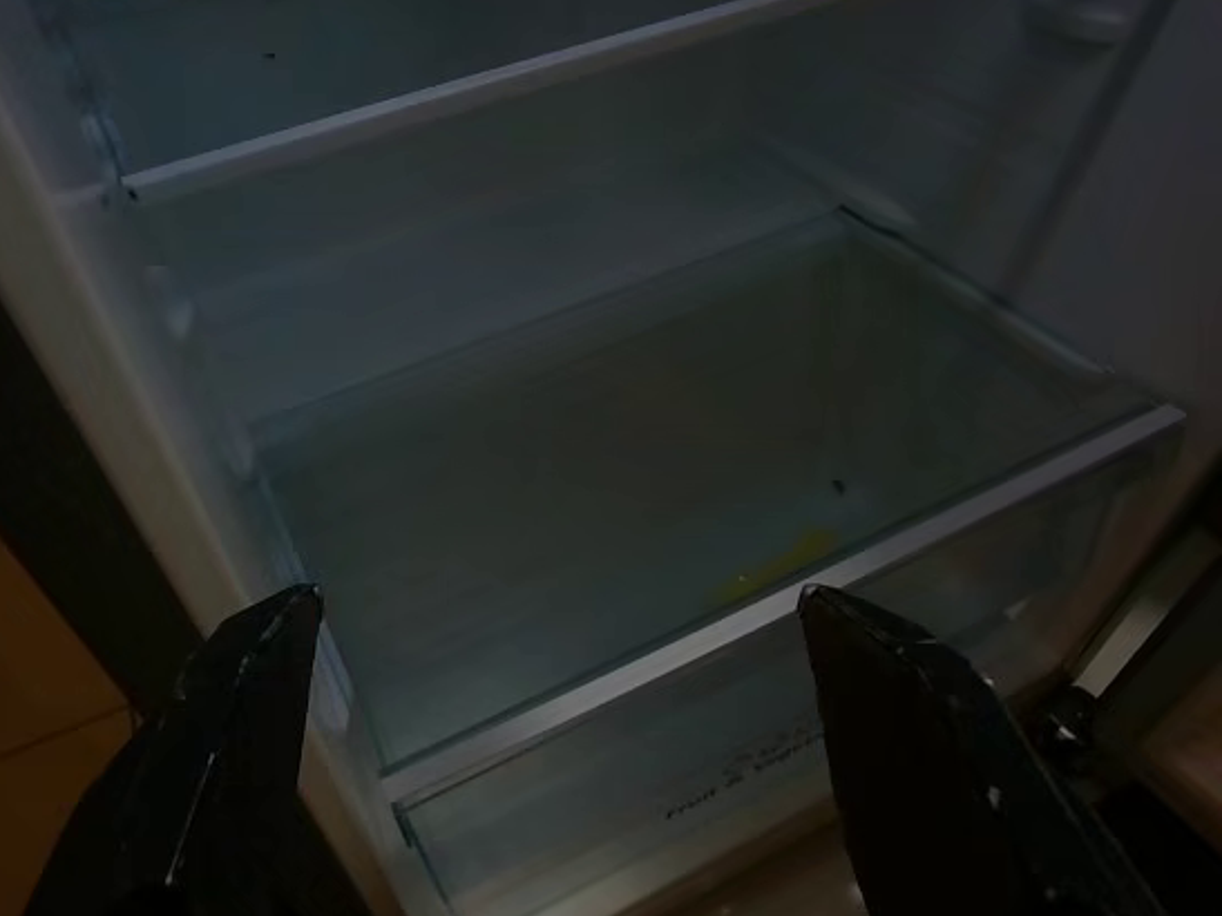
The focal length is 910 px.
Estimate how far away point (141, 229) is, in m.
0.277
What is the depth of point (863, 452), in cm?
60.1
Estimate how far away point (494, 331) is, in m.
0.527
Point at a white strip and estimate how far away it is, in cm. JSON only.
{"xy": [494, 745], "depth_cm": 36.2}
